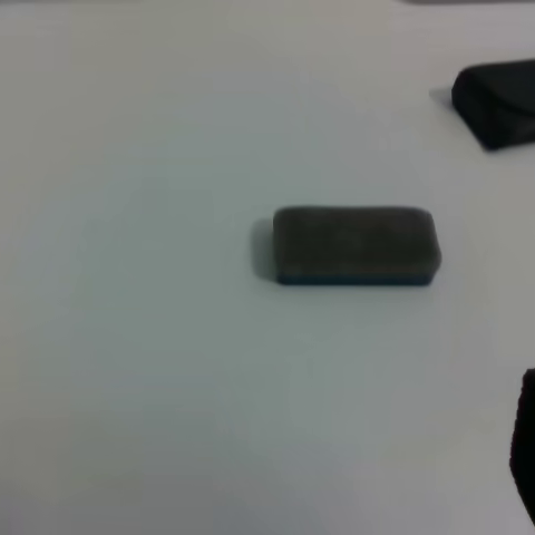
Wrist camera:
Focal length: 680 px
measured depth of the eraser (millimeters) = 462
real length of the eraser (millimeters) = 112
